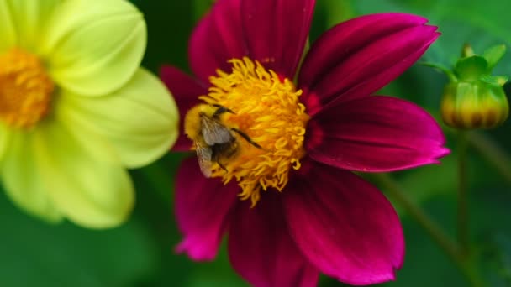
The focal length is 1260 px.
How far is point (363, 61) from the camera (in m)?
0.24
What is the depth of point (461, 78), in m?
0.24
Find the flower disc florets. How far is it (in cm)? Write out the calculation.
Position in the image: (261, 125)
Edge pixels: (250, 60), (268, 187)
Span in pixels = √((268 − 250)² + (187 − 60)²) = 128 px
Actual span ≈ 2.6 cm
Distance = focal length × actual span ÷ span in pixels = 1260 × 2.6 ÷ 128 = 25.6 cm
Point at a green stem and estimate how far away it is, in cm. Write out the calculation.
Position in the image: (462, 196)
Edge pixels: (462, 131), (464, 255)
Span in pixels = √((464 − 462)² + (255 − 131)²) = 124 px
Actual span ≈ 2.5 cm
Distance = focal length × actual span ÷ span in pixels = 1260 × 2.5 ÷ 124 = 25.4 cm
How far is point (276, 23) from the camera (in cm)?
24.9
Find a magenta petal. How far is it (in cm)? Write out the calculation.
Position in the image: (375, 136)
Edge pixels: (308, 136), (444, 136)
Span in pixels = 444 − 308 = 136 px
Actual span ≈ 2.6 cm
Distance = focal length × actual span ÷ span in pixels = 1260 × 2.6 ÷ 136 = 24.1 cm
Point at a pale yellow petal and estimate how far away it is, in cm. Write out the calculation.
Position in the image: (129, 118)
Edge pixels: (60, 104), (177, 127)
Span in pixels = √((177 − 60)² + (127 − 104)²) = 119 px
Actual span ≈ 2.4 cm
Distance = focal length × actual span ÷ span in pixels = 1260 × 2.4 ÷ 119 = 25.4 cm
